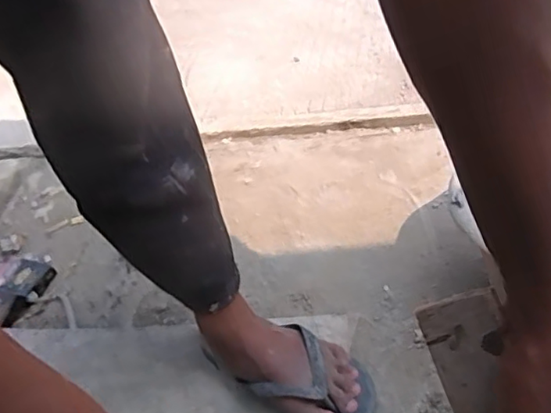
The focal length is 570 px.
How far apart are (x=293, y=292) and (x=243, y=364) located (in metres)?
0.171

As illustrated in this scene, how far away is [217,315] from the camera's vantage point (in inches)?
25.82

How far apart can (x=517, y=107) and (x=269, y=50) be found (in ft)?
3.630

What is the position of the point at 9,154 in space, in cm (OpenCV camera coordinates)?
(-47.5, -8.8, 122.2)

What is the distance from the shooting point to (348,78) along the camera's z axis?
1.136 metres

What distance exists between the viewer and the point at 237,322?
0.656m

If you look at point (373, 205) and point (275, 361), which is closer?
point (275, 361)

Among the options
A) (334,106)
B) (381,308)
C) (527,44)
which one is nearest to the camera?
(527,44)

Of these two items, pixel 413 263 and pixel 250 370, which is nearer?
pixel 250 370

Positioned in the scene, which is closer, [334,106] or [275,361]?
[275,361]

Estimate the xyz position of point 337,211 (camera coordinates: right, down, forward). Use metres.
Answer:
(0.099, 0.008, 0.880)

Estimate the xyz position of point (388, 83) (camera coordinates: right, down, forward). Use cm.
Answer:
(22.1, -23.6, 109.6)

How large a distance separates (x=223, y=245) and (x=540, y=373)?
0.453 m

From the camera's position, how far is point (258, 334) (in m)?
0.659

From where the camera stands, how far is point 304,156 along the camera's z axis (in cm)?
101.4

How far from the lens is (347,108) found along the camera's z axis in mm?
1083

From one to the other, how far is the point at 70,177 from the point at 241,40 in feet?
2.797

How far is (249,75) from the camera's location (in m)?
1.230

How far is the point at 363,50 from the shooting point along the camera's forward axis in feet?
3.859

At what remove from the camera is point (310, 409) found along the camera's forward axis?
0.610m

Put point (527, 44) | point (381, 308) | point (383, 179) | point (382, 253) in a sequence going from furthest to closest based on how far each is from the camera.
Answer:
point (383, 179), point (382, 253), point (381, 308), point (527, 44)

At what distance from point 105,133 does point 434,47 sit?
35.7 centimetres

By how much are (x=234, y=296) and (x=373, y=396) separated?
197 mm
